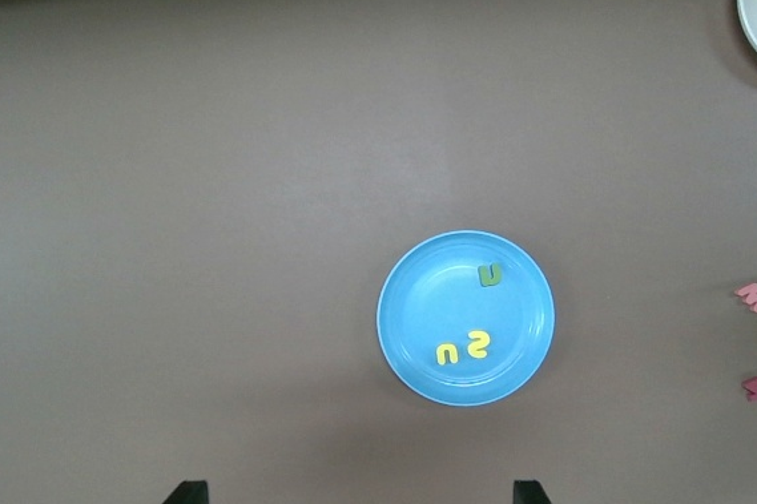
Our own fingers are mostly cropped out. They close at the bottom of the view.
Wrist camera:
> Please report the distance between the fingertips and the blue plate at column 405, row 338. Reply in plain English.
The blue plate at column 405, row 338 sits 42.5cm from the gripper's fingertips.
